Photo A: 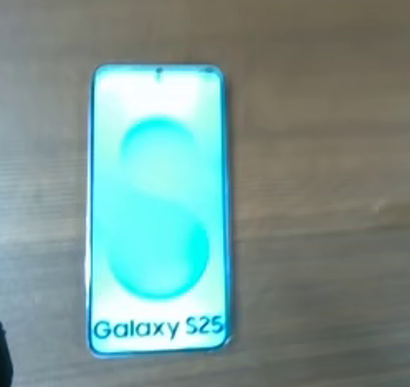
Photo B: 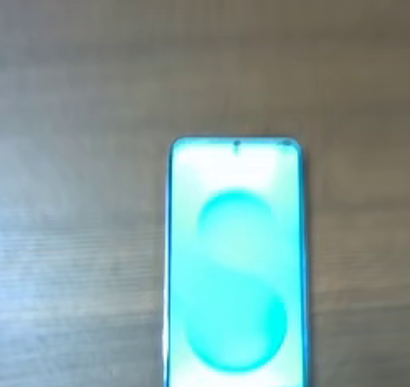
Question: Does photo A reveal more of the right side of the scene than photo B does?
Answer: yes

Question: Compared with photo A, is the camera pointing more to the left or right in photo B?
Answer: left

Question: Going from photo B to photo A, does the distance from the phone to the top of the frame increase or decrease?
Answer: decrease

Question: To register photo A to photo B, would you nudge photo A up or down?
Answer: down

